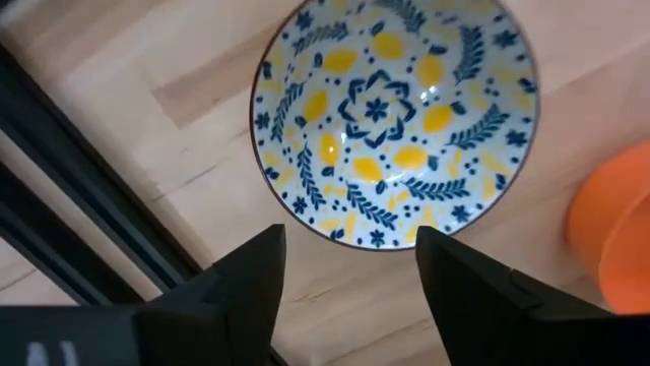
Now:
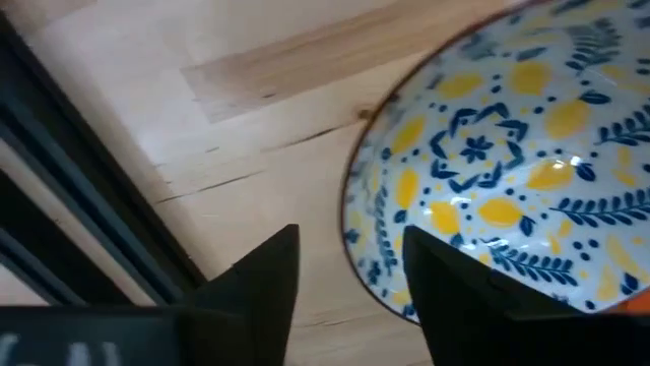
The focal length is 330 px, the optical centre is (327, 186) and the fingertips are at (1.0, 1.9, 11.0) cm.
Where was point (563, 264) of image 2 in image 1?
[459, 183]
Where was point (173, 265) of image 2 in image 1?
[169, 253]
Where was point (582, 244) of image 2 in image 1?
[469, 163]
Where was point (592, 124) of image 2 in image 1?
[448, 70]
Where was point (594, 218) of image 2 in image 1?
[472, 141]
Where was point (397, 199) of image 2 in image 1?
[321, 158]
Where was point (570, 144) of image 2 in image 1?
[442, 90]
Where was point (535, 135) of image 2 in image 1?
[416, 90]
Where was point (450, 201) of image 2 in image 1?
[370, 156]
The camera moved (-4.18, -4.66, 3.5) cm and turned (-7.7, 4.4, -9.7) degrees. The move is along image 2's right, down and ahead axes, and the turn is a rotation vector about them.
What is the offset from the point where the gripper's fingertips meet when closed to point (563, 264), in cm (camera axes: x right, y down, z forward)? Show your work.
In image 1: (459, 183)
Lens distortion: small
Without the rotation = (459, 183) rotated by (7.7, -4.4, 9.7) degrees = (434, 159)
Parallax in x = 434 - 563 = -129 px
Pixels from centre = 434 - 327 = 107 px
Depth = (focal length * move right - pixels from centre * move ahead) / parallax = (330 * (-4.18) - 107 * 3.5) / (-129) = (-1379.4 - 374.5) / (-129) = -1753.9 / (-129) = 13.6 cm
Right of the camera = (x - centre x) * depth / focal length = (563 - 327) * 13.6 / 330 = 9.7 cm
Down from the camera = (y - centre y) * depth / focal length = (264 - 186) * 13.6 / 330 = 3.2 cm
Offset = (right, down, depth) - fingertips = (9.7, 3.2, 13.6) - (1.0, 1.9, 11.0) = (8.7, 1.3, 2.6) cm
Between the fingers? no
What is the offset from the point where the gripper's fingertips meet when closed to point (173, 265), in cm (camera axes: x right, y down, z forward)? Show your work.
In image 1: (169, 253)
Lens distortion: small
Without the rotation = (169, 253) rotated by (7.7, -4.4, 9.7) degrees = (133, 179)
Parallax in y = 179 - 265 = -86 px
Pixels from centre = 179 - 186 = -7 px
Depth = (focal length * move down - pixels from centre * move ahead) / parallax = (330 * (-4.66) - (-7) * 3.5) / (-86) = (-1537.8 - (-24.5)) / (-86) = -1513.3 / (-86) = 17.6 cm
Right of the camera ~ -8.4 cm
Down from the camera ~ 4.3 cm
Offset = (right, down, depth) - fingertips = (-8.4, 4.3, 17.6) - (1.0, 1.9, 11.0) = (-9.4, 2.4, 6.6) cm
Between the fingers? no
